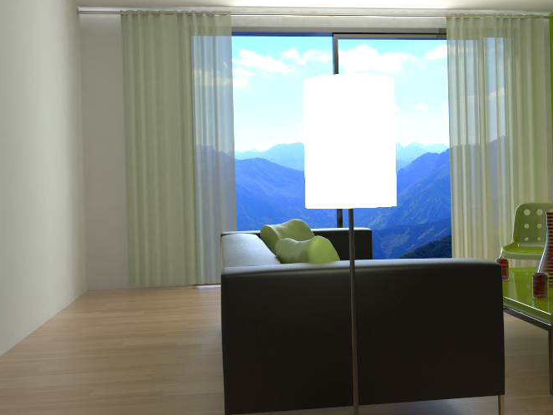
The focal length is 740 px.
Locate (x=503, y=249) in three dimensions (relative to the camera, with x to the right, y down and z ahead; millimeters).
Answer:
(1618, 304, 5162)

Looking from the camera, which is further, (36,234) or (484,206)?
(484,206)

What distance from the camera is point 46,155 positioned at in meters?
5.55

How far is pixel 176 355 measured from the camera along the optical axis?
416 cm

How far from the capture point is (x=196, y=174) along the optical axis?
23.0 feet

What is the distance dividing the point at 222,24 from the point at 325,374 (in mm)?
5048

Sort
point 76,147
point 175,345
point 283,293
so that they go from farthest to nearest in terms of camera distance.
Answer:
point 76,147 > point 175,345 > point 283,293

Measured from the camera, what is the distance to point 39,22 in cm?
543

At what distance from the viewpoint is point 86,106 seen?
7.05m

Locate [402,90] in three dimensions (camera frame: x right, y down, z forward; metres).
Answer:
(2.30, -2.15, 13.31)

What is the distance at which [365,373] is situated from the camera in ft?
8.44

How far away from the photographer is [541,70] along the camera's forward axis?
7223mm

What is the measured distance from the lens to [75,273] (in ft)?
21.4

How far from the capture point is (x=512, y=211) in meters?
7.26

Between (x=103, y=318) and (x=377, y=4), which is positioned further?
(x=377, y=4)

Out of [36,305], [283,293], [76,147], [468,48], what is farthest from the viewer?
[468,48]

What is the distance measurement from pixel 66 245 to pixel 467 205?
3757 millimetres

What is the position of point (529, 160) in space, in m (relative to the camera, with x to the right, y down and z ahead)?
(2.55, -0.47, 7.26)

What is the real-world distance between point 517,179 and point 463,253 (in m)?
0.93

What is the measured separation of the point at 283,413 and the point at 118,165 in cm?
452

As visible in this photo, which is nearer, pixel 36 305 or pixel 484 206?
pixel 36 305

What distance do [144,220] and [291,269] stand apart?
180 inches

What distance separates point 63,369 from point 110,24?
4048mm
